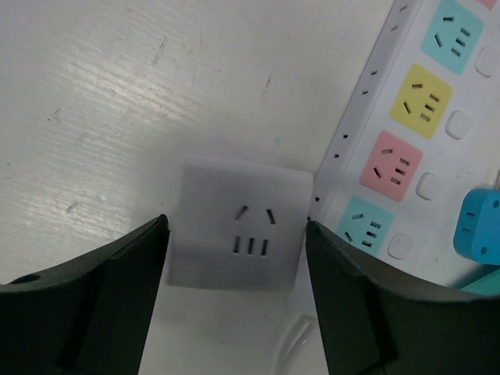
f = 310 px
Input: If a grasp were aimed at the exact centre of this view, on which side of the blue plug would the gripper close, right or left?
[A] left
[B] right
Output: A
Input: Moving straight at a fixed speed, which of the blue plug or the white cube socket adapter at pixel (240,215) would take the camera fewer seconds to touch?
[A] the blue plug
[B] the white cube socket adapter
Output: B
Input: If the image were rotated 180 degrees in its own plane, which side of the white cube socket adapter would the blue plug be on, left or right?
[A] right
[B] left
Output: B
